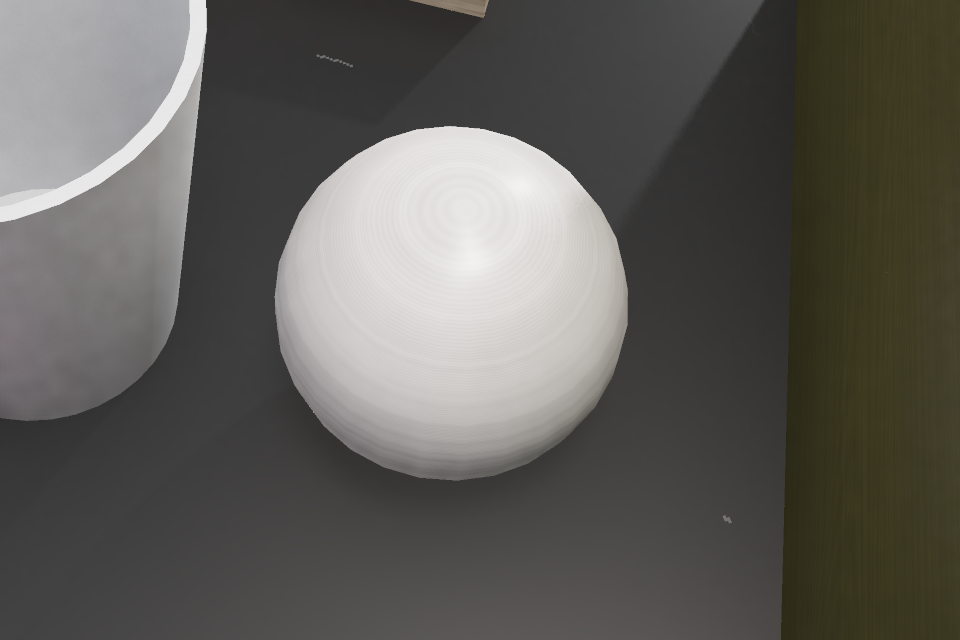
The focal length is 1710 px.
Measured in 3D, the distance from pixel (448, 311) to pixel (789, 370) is 11.0 centimetres.
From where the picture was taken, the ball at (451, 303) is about 32.3 centimetres away.
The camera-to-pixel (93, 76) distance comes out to 37.1 centimetres.
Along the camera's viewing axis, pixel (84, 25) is 35.9 centimetres out.
